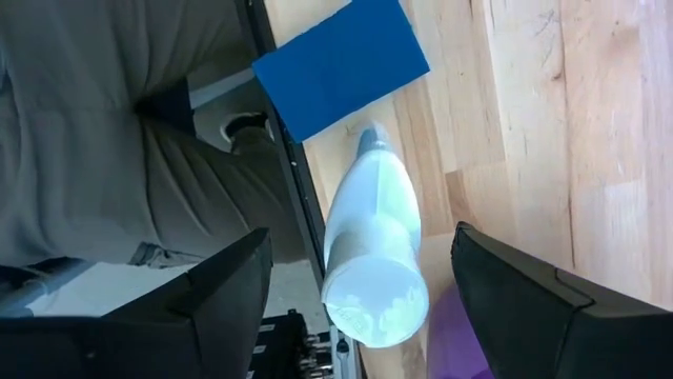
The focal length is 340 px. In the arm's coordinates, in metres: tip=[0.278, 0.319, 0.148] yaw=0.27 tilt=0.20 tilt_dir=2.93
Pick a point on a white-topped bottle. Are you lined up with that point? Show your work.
White-topped bottle: pixel (374, 244)
Where the gripper would land: (367, 246)
Error right in the picture ≈ 0.002 m
Error up in the picture ≈ 0.009 m
Picture right, in the arm's axes = (cos(yaw), sin(yaw)) = (cos(0.27), sin(0.27)) = (0.964, 0.267)
Picture up, in the arm's axes = (-sin(yaw), cos(yaw)) = (-0.267, 0.964)
Move = error right × picture right + error up × picture up = 0.002 × (0.964, 0.267) + 0.009 × (-0.267, 0.964) = (0.000, 0.009) m
Target = tip + move = (0.278, 0.319) + (0.000, 0.009) = (0.278, 0.328) m
Length of the move = √(0.000² + 0.009²) = 0.009 m
Lined up (within 0.02 m)? 0.009 < 0.02, so yes
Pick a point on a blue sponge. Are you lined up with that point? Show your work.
Blue sponge: pixel (341, 66)
Where the gripper would land: (367, 246)
Error right in the picture ≈ -0.032 m
Error up in the picture ≈ 0.064 m
Picture right, in the arm's axes = (cos(yaw), sin(yaw)) = (cos(0.27), sin(0.27)) = (0.964, 0.267)
Picture up, in the arm's axes = (-sin(yaw), cos(yaw)) = (-0.267, 0.964)
Move = error right × picture right + error up × picture up = -0.032 × (0.964, 0.267) + 0.064 × (-0.267, 0.964) = (-0.048, 0.053) m
Target = tip + move = (0.278, 0.319) + (-0.048, 0.053) = (0.230, 0.372) m
Length of the move = √((-0.048)² + 0.053²) = 0.072 m
Lined up (within 0.02 m)? 0.072 ≥ 0.02, so no
